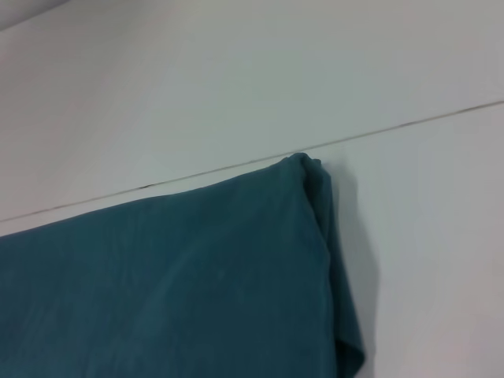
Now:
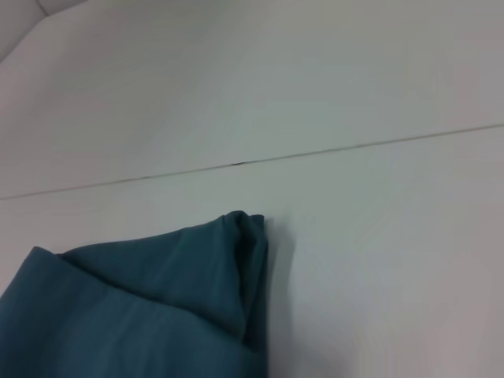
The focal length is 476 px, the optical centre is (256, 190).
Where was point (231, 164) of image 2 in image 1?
[139, 187]
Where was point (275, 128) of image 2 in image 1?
[179, 150]
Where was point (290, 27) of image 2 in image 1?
[193, 50]
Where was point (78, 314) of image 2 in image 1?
out of view
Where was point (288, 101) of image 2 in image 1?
[191, 122]
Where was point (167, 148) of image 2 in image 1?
[78, 176]
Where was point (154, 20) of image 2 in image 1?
[66, 49]
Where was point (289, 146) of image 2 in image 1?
[191, 166]
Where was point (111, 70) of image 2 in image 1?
[24, 101]
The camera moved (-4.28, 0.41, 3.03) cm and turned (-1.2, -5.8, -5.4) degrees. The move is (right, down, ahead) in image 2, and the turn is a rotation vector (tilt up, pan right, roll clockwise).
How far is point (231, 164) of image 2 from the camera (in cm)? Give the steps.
In image 1: (139, 187)
Lens distortion: small
Corrected for the turn = (139, 187) rotated by (1.2, 5.8, 5.4) degrees = (190, 169)
Disparity in x = 190 - 231 = -41 px
Pixels from centre = 190 - 256 = -66 px
Depth = (focal length * move right - pixels from centre * move ahead) / disparity = (476 * (-4.28) - (-66) * 3.03) / (-41) = (-2037.28 - (-199.98)) / (-41) = -1837.3 / (-41) = 44.8 cm
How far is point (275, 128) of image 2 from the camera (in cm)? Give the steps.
In image 1: (179, 150)
Lens distortion: small
Corrected for the turn = (179, 150) rotated by (1.2, 5.8, 5.4) degrees = (232, 136)
Disparity in x = 232 - 275 = -43 px
Pixels from centre = 232 - 256 = -24 px
Depth = (focal length * move right - pixels from centre * move ahead) / disparity = (476 * (-4.28) - (-24) * 3.03) / (-43) = (-2037.28 - (-72.72)) / (-43) = -1964.56 / (-43) = 45.7 cm
